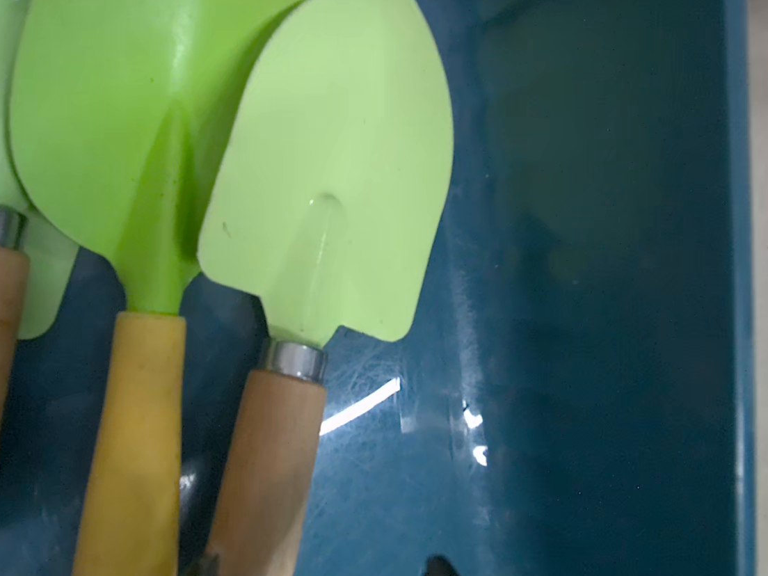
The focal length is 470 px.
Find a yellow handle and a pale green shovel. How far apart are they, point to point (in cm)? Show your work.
Yellow handle: pixel (124, 572), depth ≈ 10.6 cm
Pale green shovel: pixel (328, 197), depth ≈ 12.7 cm
Offset across the image ≈ 9.5 cm
Depth offset = 12.7 - 10.6 = 2.1 cm
Total distance = √(offset across the image² + depth offset²) = √(9.5² + 2.1²) = 9.7 cm
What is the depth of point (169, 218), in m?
0.114
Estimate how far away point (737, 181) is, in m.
0.098
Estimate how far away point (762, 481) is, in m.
0.224
